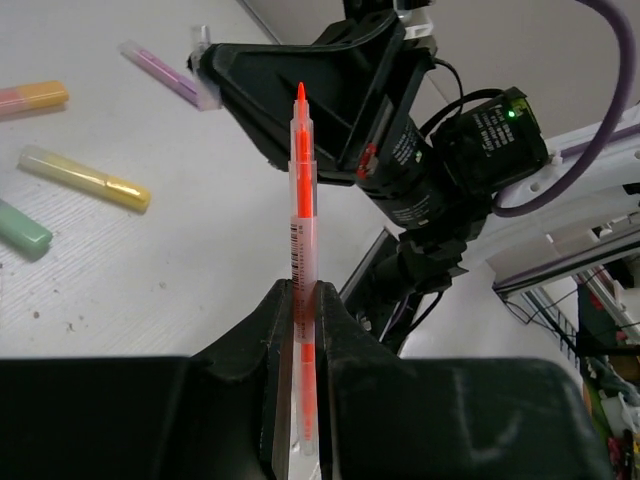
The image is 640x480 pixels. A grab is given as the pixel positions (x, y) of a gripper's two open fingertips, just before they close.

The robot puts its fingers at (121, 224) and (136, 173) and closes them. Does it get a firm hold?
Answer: Yes

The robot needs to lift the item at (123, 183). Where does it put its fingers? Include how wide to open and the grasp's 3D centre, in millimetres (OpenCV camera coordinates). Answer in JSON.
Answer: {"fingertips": [[80, 196], [96, 165]], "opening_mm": 43, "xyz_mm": [-237, -66, 393]}

